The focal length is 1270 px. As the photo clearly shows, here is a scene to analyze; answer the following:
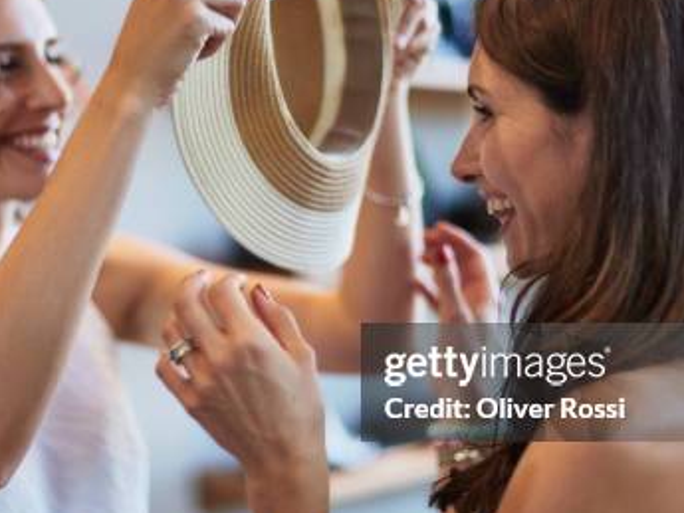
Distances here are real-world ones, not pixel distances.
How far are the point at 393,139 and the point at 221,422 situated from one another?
1.38ft

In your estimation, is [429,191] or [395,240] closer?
[395,240]

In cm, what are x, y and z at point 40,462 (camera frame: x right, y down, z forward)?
(-25, 17, 104)

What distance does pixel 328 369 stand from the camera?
129 cm

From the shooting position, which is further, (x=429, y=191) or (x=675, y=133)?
(x=429, y=191)

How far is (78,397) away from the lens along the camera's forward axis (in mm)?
1079

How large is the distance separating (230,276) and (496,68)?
0.22m

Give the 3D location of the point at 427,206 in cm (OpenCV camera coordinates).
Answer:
(16, -10, 246)

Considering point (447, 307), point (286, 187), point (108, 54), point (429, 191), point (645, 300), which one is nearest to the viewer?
point (645, 300)

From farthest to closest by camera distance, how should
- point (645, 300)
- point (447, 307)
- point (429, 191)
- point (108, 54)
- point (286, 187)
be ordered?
point (429, 191) → point (108, 54) → point (447, 307) → point (286, 187) → point (645, 300)

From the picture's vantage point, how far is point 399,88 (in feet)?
3.53

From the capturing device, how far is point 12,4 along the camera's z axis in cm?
106

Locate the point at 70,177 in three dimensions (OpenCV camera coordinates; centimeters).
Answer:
(-17, -5, 79)

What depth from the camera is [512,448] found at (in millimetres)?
853

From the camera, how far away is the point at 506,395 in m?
0.85

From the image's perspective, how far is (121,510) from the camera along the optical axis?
1.05 metres

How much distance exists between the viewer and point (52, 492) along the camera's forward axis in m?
1.04

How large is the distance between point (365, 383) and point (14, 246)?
0.34 metres

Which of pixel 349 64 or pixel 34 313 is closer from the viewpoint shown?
pixel 34 313

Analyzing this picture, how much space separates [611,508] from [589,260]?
0.51 ft

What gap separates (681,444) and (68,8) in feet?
4.93

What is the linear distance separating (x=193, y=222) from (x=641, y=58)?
1491 millimetres

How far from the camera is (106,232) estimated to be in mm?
802
